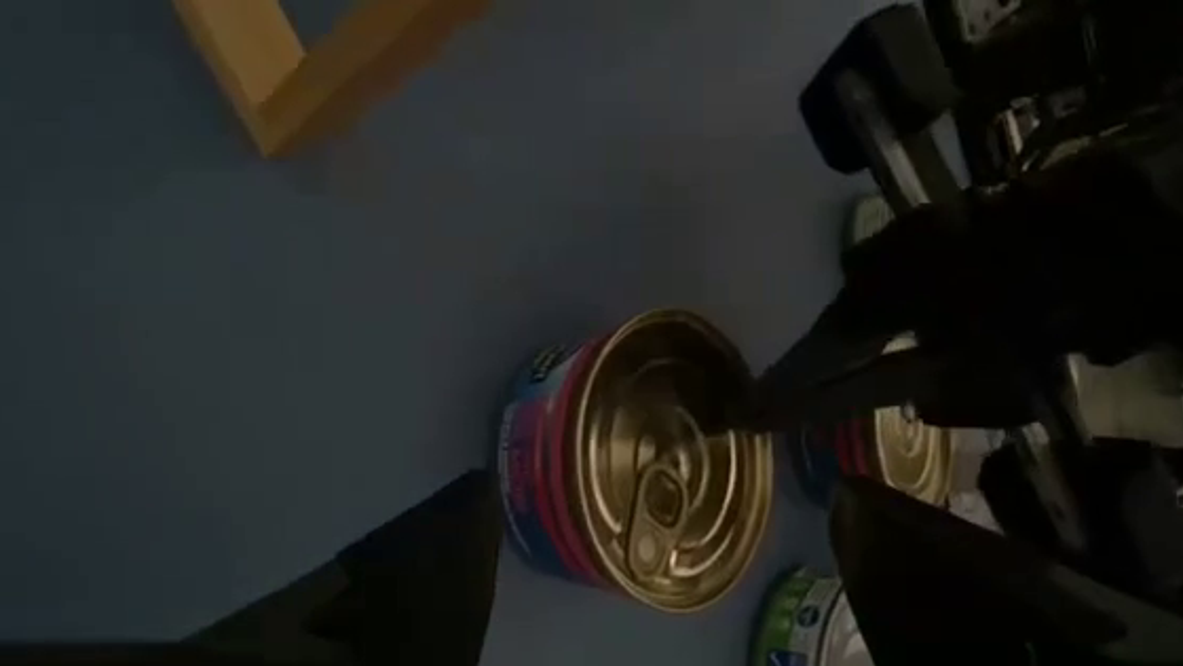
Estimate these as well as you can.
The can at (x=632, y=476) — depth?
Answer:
19.5 cm
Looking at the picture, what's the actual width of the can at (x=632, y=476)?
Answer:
8.8 cm
